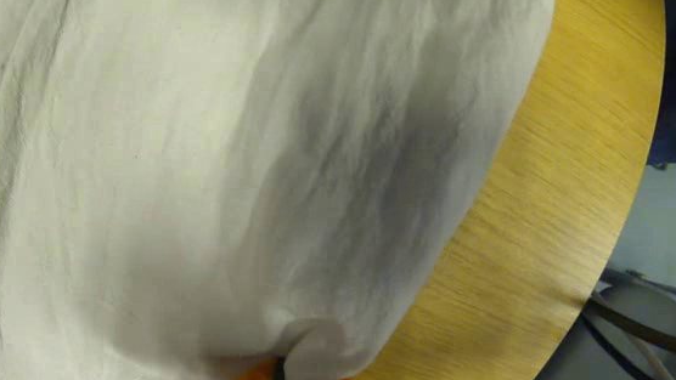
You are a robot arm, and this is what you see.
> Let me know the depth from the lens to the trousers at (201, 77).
I'd estimate 0.121 metres.
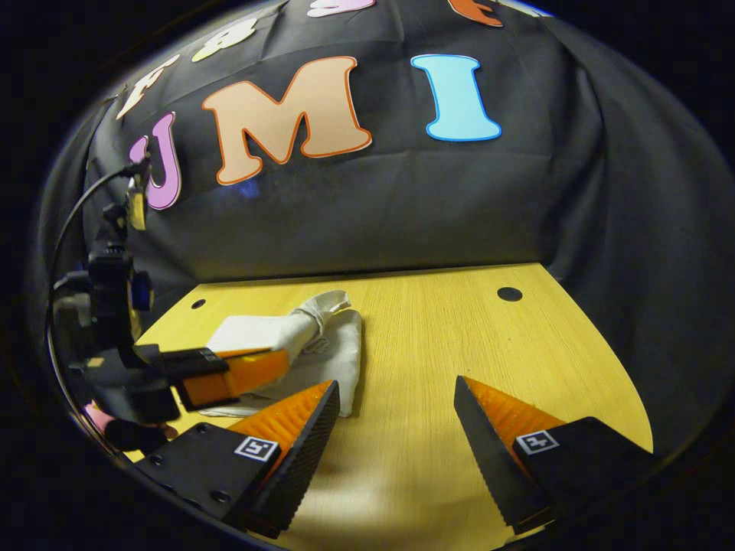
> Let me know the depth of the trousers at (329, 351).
I'd estimate 0.356 metres.
